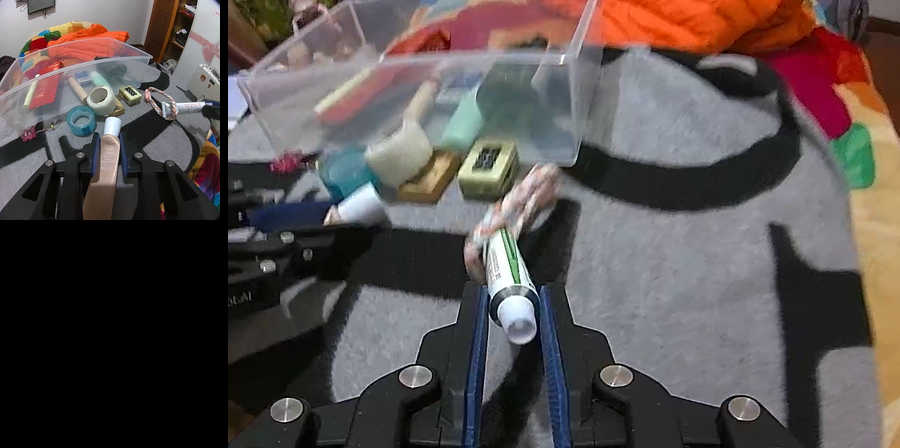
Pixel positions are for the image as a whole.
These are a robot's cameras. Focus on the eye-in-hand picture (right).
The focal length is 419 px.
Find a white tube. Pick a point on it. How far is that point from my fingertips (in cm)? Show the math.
Where the fingertips would meet: at (509, 309), depth ≈ 12.9 cm
White tube: at (507, 279), depth ≈ 11.9 cm
Ahead = object depth − fingertip depth = 11.9 − 12.9 = -1.0 cm
Right of the fingertips ≈ -0.1 cm
Down from the fingertips ≈ -1.2 cm
Distance = √(ahead² + right² + down²) = √((-1.0)² + (-0.1)² + (-1.2)²) = 1.6 cm
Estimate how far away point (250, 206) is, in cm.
20.5
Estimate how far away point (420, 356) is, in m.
0.090
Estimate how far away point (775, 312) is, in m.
0.148
